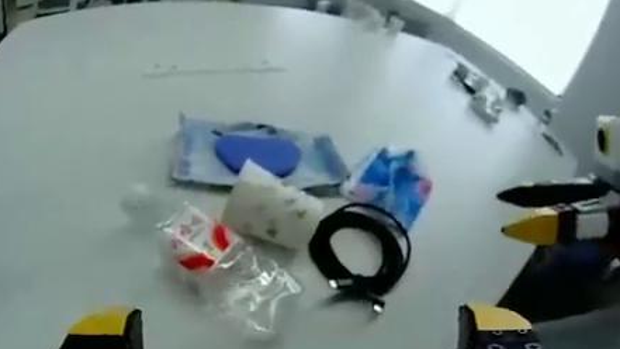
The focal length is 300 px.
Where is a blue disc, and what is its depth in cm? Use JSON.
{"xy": [255, 151], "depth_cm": 37.3}
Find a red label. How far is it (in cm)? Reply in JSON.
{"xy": [196, 261], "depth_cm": 20.7}
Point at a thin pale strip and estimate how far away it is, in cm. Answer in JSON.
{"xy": [211, 71], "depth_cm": 52.2}
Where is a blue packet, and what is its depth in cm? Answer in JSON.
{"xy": [391, 183], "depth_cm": 36.0}
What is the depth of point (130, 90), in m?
0.418
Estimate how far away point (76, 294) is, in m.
0.198
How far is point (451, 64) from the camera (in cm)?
128.9
